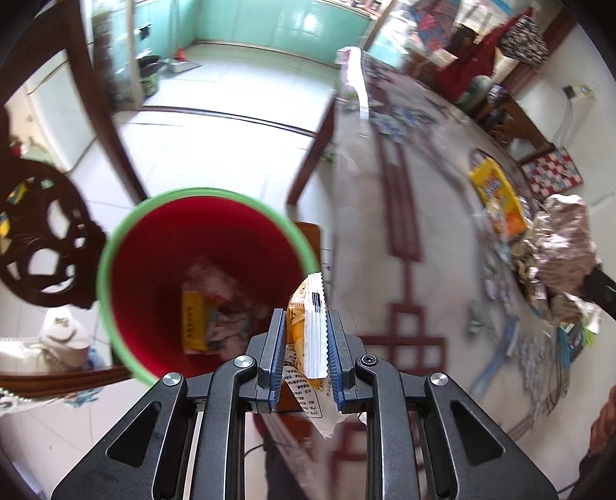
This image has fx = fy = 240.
- the spot at pixel (114, 315) range from camera: 18.6 centimetres
- the spot at pixel (234, 271) camera range: 39.2 centimetres
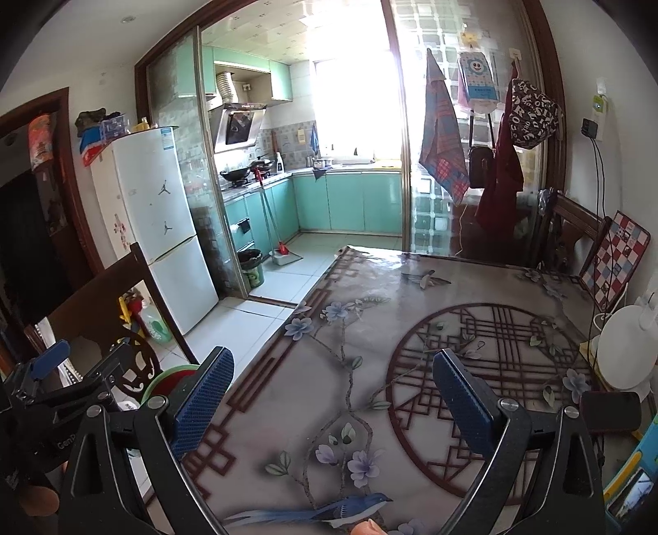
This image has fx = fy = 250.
- the spot at pixel (260, 468) range from camera: 26.2 centimetres
- the spot at pixel (267, 127) camera range: 297.5 centimetres
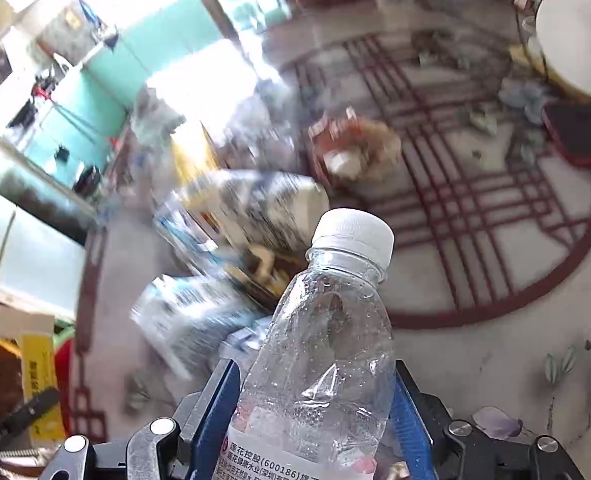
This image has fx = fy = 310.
- the spot at pixel (105, 130) range from camera: 215.3 centimetres
- the spot at pixel (143, 386) camera range: 25.3 centimetres
